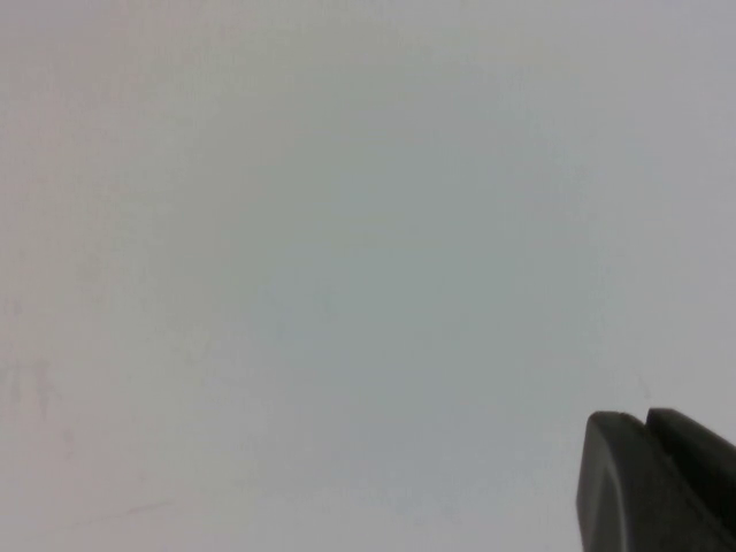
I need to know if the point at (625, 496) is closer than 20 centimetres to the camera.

Yes

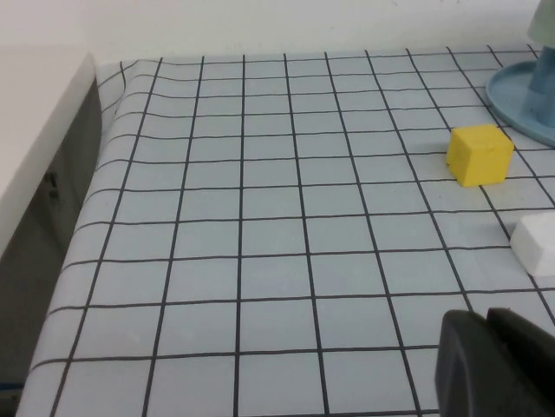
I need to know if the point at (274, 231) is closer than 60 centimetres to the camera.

Yes

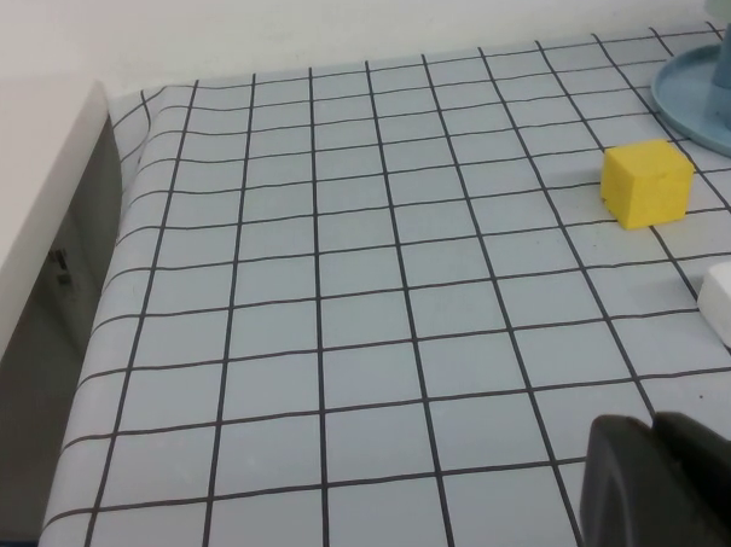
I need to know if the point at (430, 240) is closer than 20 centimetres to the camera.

No

